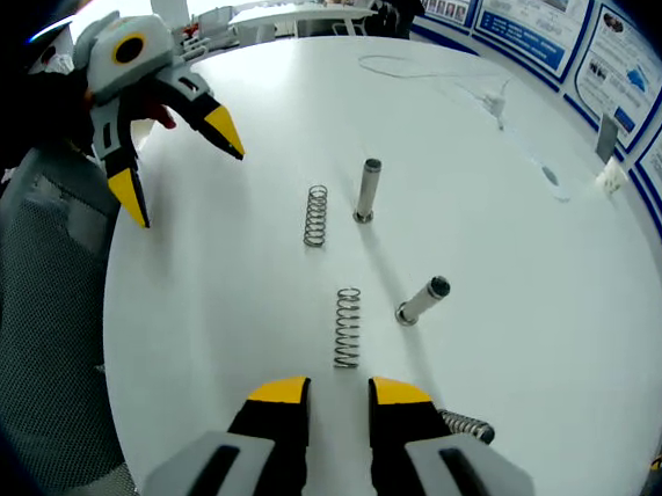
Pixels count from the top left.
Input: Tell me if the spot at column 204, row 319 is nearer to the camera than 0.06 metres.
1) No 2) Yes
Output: 1
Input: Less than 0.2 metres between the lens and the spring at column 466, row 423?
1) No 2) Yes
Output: 2
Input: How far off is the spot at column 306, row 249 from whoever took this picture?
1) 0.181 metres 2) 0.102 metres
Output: 1
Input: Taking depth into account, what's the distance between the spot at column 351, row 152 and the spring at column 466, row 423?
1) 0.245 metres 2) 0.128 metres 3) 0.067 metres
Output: 1
